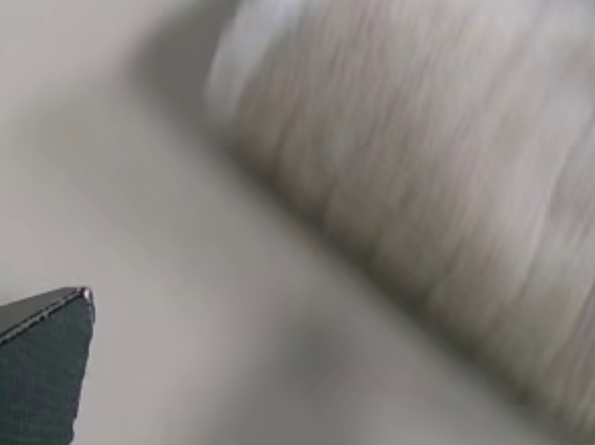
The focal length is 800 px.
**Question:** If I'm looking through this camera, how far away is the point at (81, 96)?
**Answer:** Somewhere near 146mm.

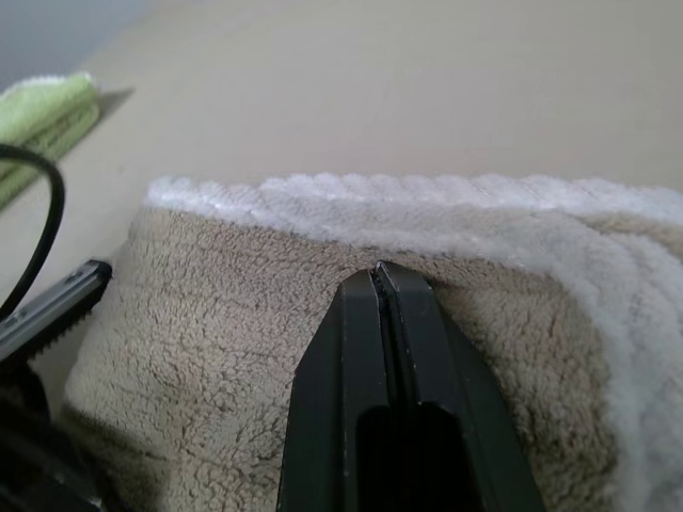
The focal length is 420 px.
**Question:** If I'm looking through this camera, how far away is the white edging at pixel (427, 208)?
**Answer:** Somewhere near 98mm.

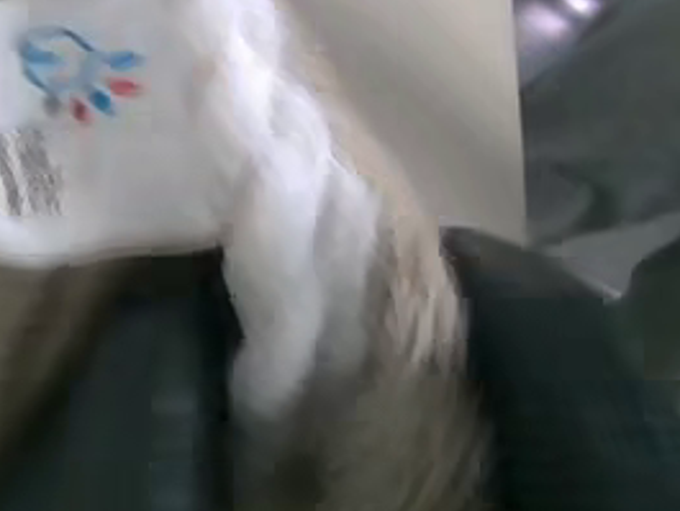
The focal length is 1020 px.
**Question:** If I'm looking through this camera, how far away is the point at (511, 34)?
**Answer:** Somewhere near 370mm.

